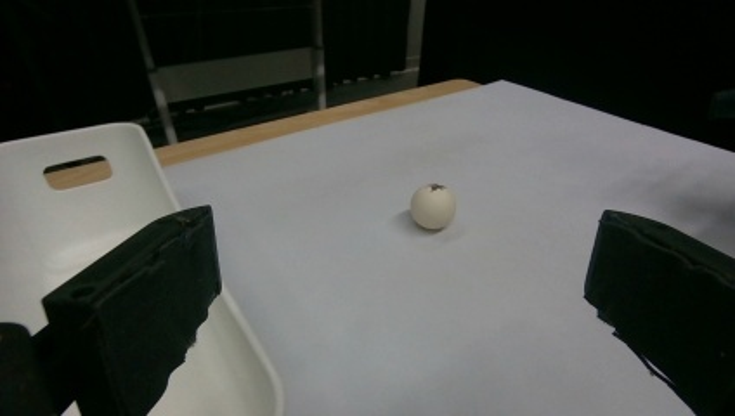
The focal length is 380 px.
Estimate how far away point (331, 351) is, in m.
0.24
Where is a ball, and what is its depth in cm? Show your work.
Location: (434, 207)
Edges: (432, 184), (432, 231)
Size in the image = 231 − 184 = 47 px
Real size ≈ 4.0 cm
Distance from the camera = focal length × real size ÷ size in the image = 380 × 4.0 ÷ 47 = 32.3 cm
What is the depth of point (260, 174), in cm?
40.7
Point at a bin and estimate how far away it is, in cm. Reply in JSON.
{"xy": [52, 215], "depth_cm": 27.9}
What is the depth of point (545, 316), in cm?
26.4
